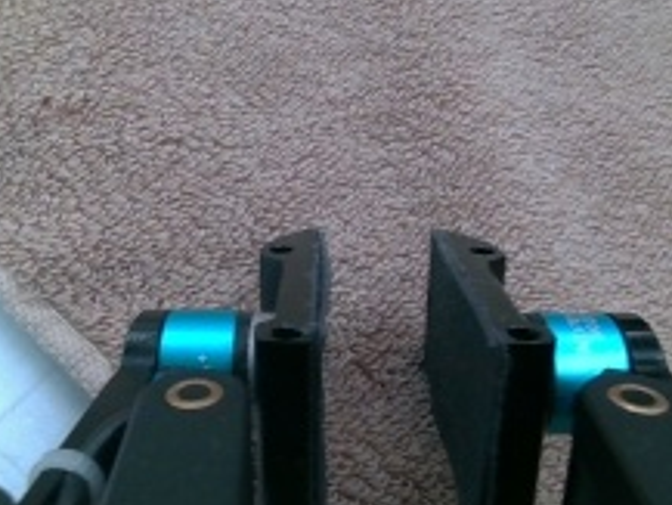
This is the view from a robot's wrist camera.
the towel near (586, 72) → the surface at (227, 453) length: 14.1 cm.
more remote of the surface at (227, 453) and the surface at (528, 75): The surface at (528, 75).
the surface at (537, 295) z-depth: 11.5 cm.
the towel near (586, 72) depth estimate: 16.6 cm.
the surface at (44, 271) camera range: 11.4 cm.
